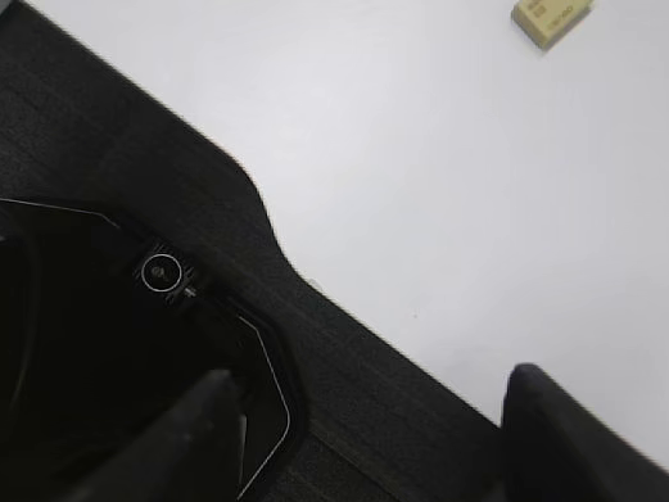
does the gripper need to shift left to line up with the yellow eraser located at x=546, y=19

no

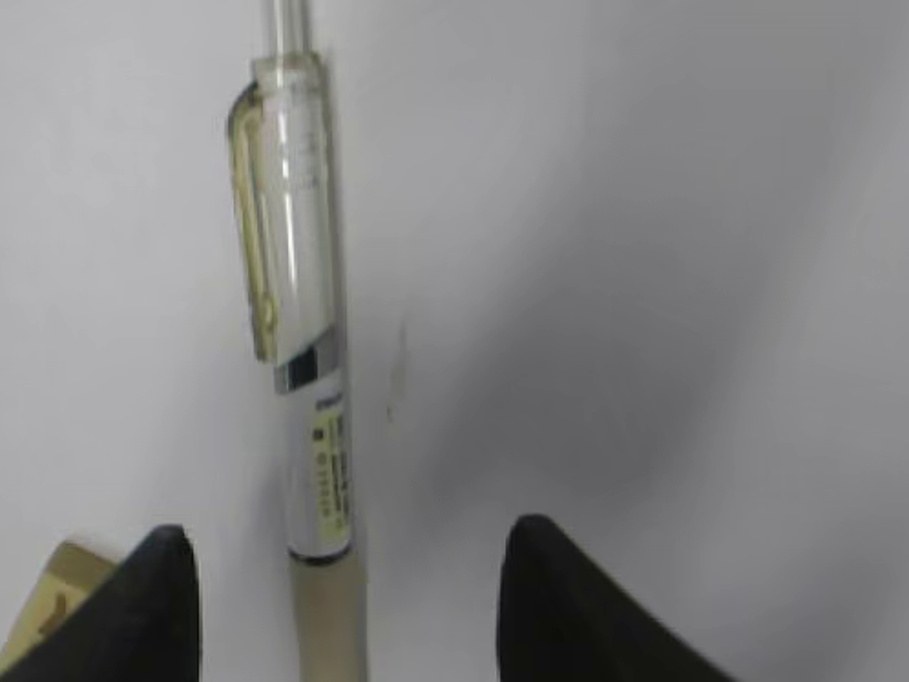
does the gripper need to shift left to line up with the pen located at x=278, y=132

yes

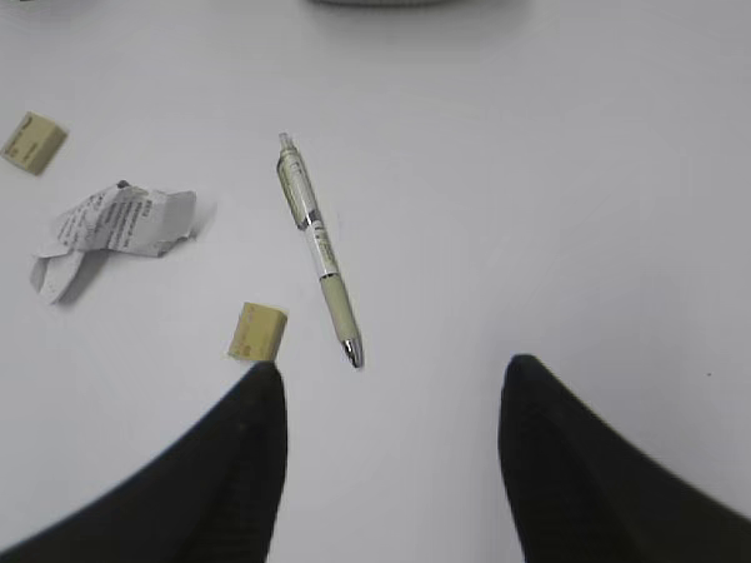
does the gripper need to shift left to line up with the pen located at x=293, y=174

yes

